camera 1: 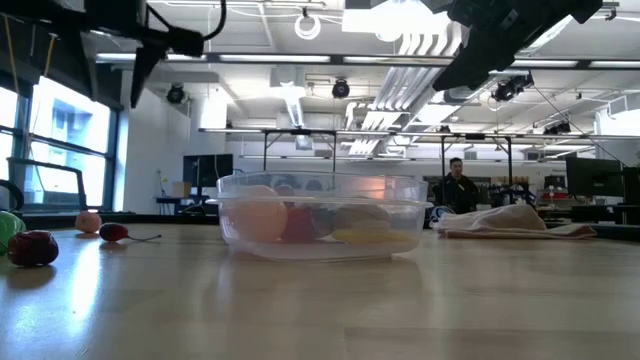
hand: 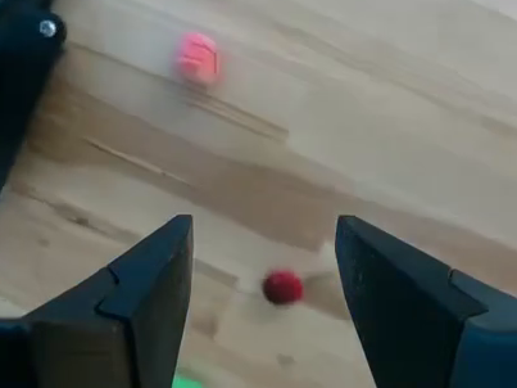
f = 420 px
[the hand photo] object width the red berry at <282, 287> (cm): 3
